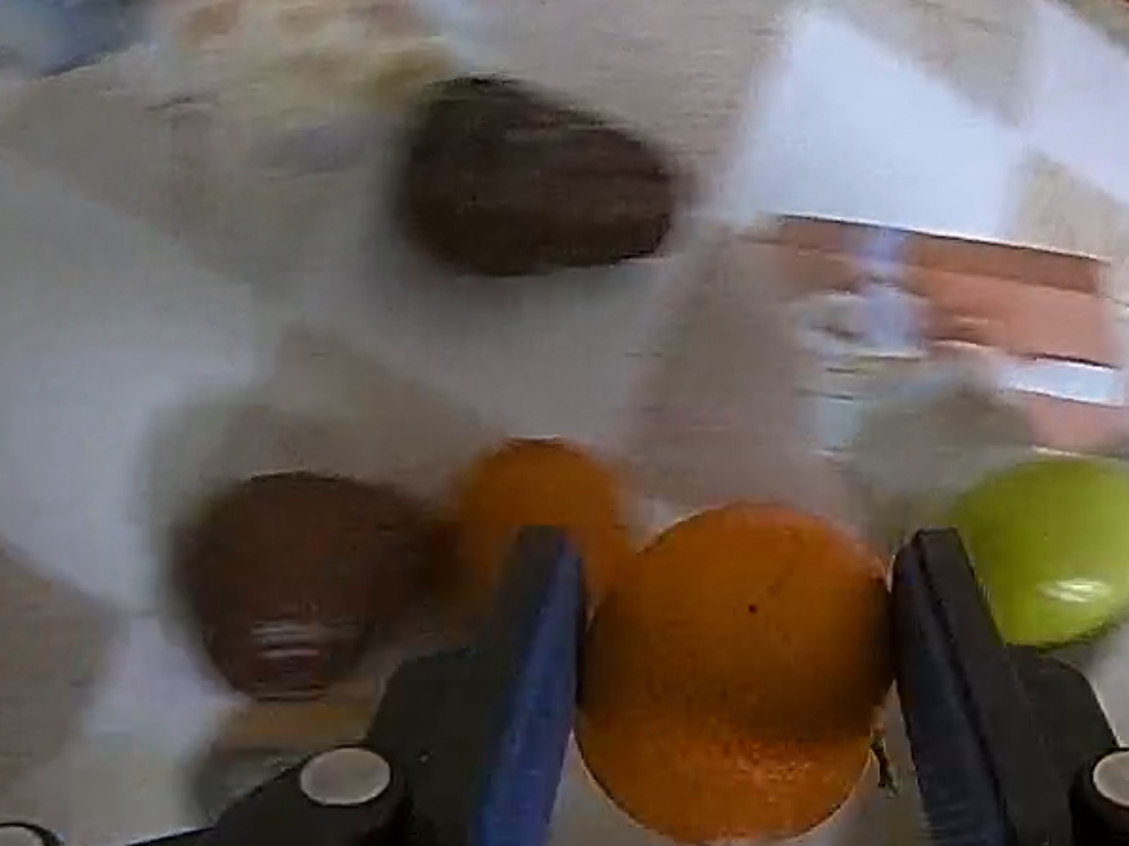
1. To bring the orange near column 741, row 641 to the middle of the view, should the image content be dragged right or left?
left
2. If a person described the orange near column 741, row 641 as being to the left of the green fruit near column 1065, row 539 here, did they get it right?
yes
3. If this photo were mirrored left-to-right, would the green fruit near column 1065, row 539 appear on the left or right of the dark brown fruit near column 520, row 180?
left
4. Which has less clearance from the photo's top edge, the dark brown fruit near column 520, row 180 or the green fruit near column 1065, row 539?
the dark brown fruit
